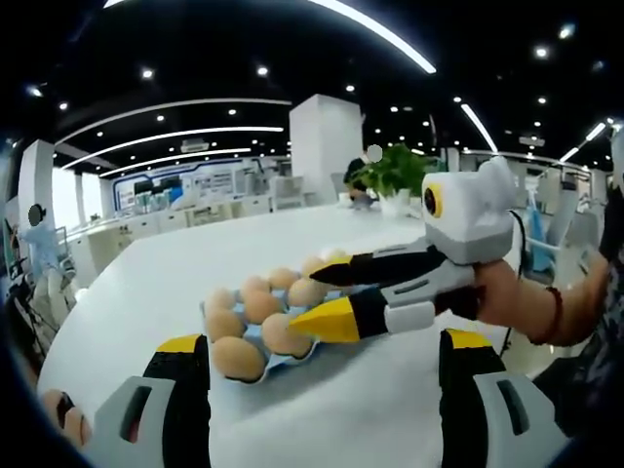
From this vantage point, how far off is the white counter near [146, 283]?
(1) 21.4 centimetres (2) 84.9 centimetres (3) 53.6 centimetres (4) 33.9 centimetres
4
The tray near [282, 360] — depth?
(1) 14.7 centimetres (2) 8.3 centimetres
1
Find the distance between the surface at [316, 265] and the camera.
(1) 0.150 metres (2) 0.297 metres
2
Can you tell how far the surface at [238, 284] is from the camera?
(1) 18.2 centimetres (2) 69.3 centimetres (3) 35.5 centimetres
3
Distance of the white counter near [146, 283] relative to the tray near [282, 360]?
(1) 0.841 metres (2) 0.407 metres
2
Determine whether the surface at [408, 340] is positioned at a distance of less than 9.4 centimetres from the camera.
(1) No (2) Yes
1
